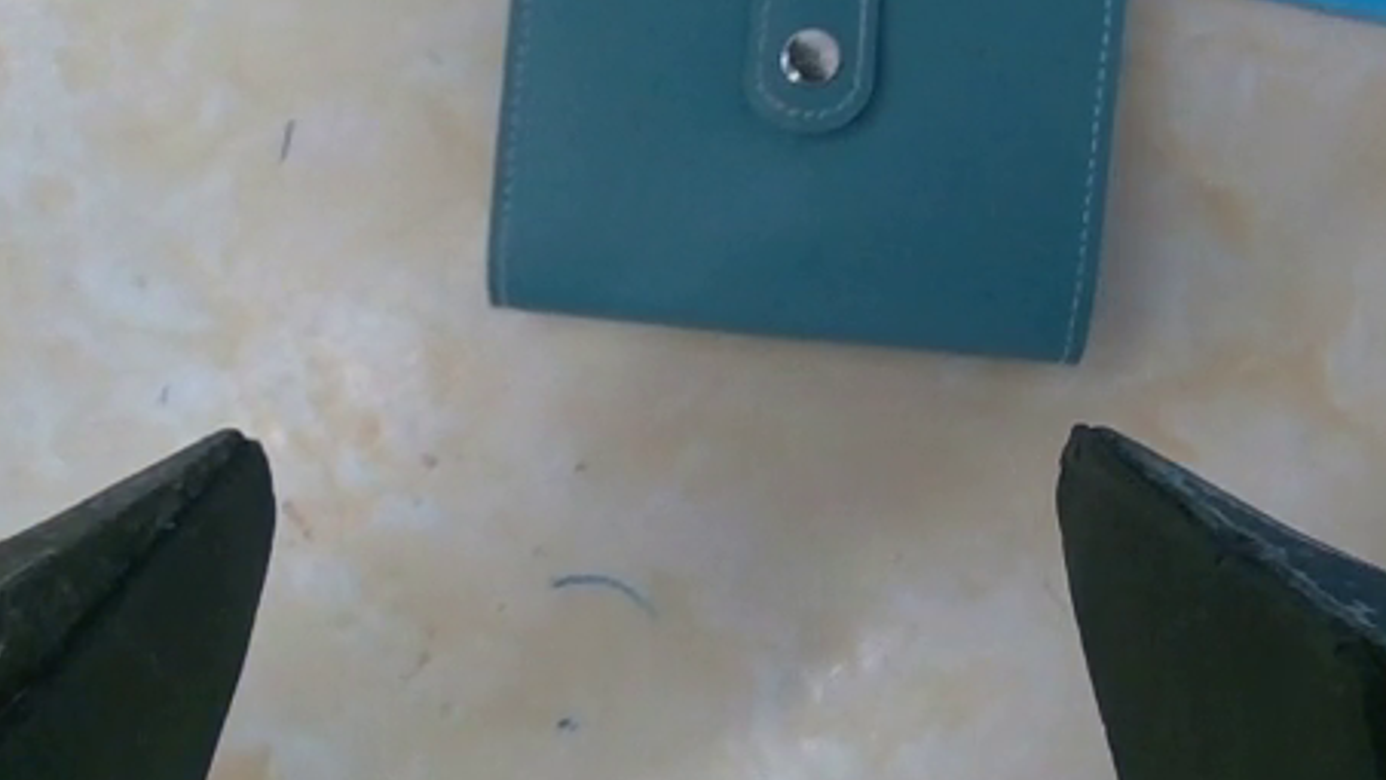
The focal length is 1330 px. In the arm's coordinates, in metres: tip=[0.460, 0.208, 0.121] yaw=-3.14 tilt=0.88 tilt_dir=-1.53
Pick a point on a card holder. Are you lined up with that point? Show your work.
Card holder: pixel (809, 90)
Where the gripper would land if it went straight down: (694, 390)
Error right in the image ≈ 0.020 m
Error up in the image ≈ 0.052 m
Image right, in the arm's axes = (cos(yaw), sin(yaw)) = (cos(-3.14), sin(-3.14)) = (-1.000, -0.002)
Image up, in the arm's axes = (-sin(yaw), cos(yaw)) = (0.002, -1.000)
Move = error right × image right + error up × image up = 0.020 × (-1.000, -0.002) + 0.052 × (0.002, -1.000) = (-0.020, -0.052) m
Target = tip + move = (0.460, 0.208) + (-0.020, -0.052) = (0.440, 0.156) m
Length of the move = √((-0.020)² + (-0.052)²) = 0.056 m
Lined up (within 0.02 m)? 0.056 ≥ 0.02, so no
